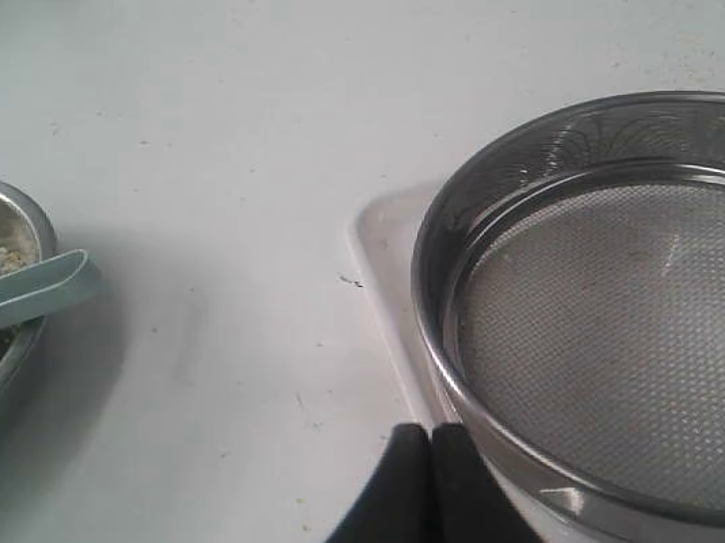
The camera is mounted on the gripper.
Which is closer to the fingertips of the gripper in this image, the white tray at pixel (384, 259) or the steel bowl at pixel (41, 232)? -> white tray
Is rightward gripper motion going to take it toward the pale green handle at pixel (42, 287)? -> no
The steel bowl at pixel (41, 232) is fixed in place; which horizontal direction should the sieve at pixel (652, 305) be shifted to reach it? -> left
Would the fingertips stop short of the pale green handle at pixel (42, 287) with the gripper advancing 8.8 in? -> no
